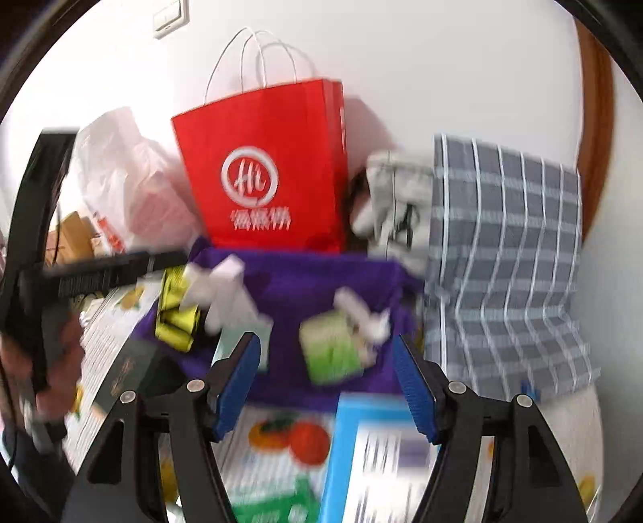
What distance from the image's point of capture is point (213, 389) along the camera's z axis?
7.2 centimetres

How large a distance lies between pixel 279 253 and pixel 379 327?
0.190 metres

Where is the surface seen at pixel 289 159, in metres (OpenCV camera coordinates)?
(-0.045, -0.140, 0.279)

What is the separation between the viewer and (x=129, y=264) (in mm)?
107

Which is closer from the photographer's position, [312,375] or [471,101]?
[312,375]

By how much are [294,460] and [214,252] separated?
0.339 m

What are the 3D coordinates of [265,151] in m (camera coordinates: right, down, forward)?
(-0.076, -0.152, 0.276)

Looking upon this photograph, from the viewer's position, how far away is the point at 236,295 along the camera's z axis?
0.271m

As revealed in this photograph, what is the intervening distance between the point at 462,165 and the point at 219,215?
34.1 centimetres

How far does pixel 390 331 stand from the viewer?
0.260 metres

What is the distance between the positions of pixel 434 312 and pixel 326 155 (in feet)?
0.734

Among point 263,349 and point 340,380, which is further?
point 263,349

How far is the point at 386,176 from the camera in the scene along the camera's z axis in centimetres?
29.0

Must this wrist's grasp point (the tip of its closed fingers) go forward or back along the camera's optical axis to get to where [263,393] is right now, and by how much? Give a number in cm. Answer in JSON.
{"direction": "forward", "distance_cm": 8.2}

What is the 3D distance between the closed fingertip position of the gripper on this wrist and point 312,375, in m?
0.124

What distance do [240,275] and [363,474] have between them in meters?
0.289

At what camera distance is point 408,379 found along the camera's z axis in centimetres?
9.1

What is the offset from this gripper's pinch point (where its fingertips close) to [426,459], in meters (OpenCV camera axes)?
(0.072, 0.100, 0.003)

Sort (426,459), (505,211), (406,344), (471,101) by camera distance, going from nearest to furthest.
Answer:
(406,344)
(426,459)
(505,211)
(471,101)

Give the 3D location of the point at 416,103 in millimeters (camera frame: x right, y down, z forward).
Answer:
(139, -262, 298)

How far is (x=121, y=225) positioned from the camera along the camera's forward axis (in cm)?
28.5

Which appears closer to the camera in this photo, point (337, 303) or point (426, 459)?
point (426, 459)

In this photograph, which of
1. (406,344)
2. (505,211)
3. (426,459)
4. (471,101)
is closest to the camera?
(406,344)

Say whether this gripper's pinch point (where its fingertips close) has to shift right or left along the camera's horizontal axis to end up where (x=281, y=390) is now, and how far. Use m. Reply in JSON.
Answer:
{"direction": "left", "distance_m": 0.044}

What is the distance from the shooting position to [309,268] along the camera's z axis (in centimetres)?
36.0

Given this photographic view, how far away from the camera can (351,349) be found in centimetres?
24.4

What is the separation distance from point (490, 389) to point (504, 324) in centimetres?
10.9
